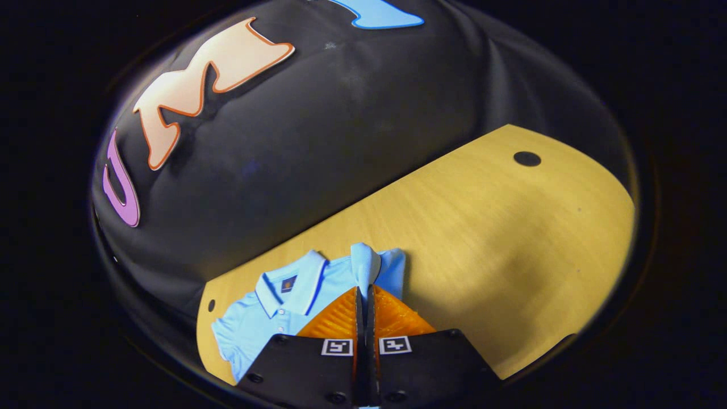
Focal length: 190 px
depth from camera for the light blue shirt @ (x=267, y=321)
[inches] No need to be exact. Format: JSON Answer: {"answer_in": 8}
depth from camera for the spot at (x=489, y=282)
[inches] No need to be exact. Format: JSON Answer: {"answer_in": 5}
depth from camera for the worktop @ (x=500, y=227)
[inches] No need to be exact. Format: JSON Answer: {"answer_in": 7}
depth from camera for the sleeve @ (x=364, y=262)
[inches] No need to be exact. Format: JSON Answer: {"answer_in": 6}
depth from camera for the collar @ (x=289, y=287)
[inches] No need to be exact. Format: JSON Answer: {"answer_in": 10}
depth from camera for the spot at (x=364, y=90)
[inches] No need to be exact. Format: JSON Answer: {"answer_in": 9}
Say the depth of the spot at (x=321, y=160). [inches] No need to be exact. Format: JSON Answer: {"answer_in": 11}
